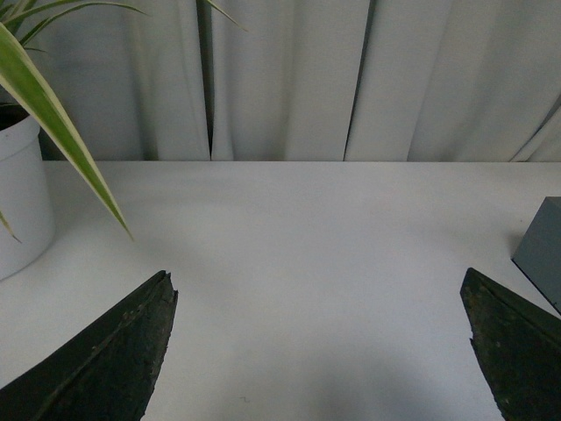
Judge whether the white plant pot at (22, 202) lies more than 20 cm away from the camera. Yes
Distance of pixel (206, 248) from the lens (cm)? About 37.1 cm
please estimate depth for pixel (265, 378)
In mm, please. About 255 mm
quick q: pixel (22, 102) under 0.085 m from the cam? No
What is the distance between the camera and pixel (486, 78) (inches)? About 19.3 in
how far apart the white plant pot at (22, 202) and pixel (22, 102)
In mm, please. About 140 mm
